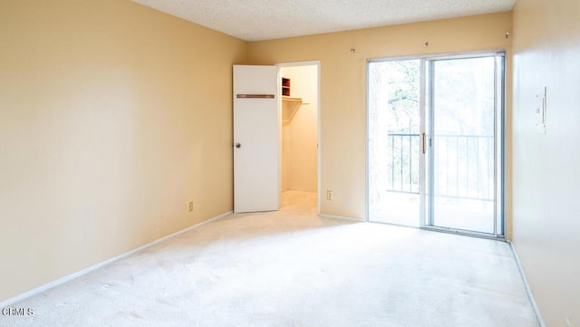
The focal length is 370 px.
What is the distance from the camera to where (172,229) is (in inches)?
167

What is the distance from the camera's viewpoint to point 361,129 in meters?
4.83

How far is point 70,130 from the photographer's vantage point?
3.07 metres

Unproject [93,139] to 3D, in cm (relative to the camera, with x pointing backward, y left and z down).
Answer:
(-328, 172, -21)

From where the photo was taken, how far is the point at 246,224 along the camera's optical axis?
15.6 feet

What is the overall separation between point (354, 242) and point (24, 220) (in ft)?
9.78

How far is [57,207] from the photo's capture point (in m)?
2.99

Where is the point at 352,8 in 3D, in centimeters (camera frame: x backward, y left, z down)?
(-391, -65, -162)

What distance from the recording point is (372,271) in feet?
10.6

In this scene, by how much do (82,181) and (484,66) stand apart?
422cm

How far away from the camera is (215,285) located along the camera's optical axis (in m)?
2.96

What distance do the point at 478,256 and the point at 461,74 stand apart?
2026 millimetres

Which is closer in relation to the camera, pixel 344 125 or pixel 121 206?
pixel 121 206

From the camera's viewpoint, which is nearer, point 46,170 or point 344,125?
point 46,170

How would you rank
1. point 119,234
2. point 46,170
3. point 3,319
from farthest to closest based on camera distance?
point 119,234, point 46,170, point 3,319

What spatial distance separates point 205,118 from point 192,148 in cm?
45

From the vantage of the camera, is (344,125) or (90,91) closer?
(90,91)

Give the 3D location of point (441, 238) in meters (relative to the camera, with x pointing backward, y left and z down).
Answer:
(-4.14, -1.68, 0.83)

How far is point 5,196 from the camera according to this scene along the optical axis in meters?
2.64

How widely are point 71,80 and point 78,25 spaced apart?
1.52 ft

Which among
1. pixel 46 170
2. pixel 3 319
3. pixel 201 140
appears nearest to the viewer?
pixel 3 319

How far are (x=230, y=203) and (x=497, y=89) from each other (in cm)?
362

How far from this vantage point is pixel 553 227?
2.05m
